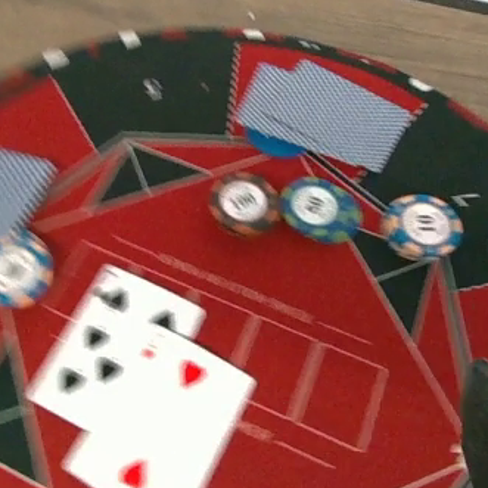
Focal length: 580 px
**Loading items starting from the right side of the image, is the blue-edged chip near (322, 210) loaded after or before the card near (151, 463)?**
Before

**Imagine wiping the image blank with a sideways stroke beginning at the left border. Does the blue-edged chip near (322, 210) vanish ahead of the centre point?**
No

